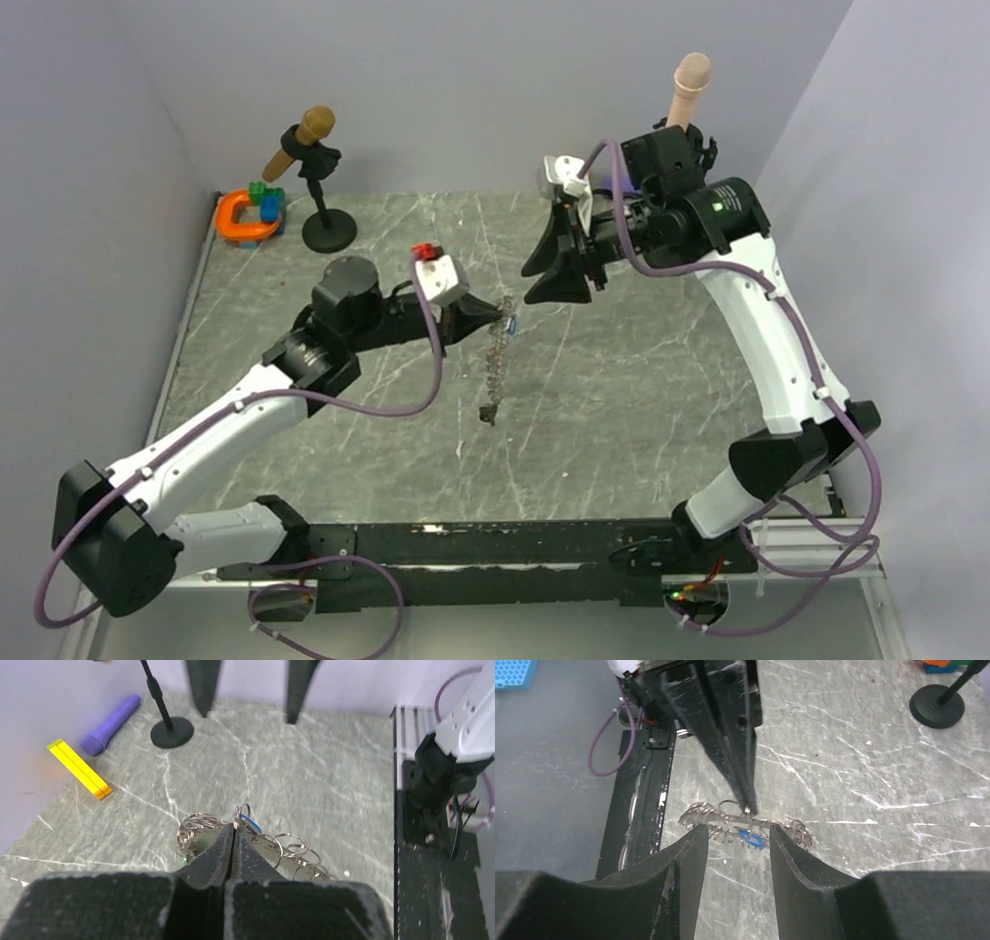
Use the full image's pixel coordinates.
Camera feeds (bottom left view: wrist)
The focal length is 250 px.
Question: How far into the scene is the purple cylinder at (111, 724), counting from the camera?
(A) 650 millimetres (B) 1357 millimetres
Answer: A

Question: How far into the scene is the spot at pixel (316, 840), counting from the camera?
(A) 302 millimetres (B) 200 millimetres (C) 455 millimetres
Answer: C

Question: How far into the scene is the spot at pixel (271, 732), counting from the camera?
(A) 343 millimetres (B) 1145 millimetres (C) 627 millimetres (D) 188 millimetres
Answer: C

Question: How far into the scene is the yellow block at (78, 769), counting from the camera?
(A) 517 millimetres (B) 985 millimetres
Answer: A

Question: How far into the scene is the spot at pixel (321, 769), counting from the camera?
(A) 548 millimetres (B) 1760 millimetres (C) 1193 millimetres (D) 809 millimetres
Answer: A

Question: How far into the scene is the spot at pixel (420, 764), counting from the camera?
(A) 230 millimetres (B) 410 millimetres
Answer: B

